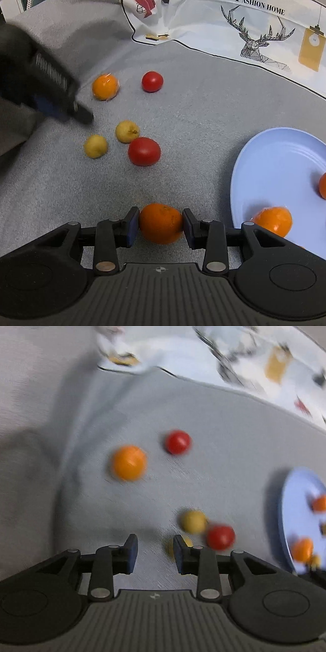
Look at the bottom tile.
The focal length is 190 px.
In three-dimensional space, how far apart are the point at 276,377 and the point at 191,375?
That's roughly 28.9 centimeters.
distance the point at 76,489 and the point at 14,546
Just about 11.1 centimeters.
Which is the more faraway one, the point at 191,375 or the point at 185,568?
The point at 191,375 is further.
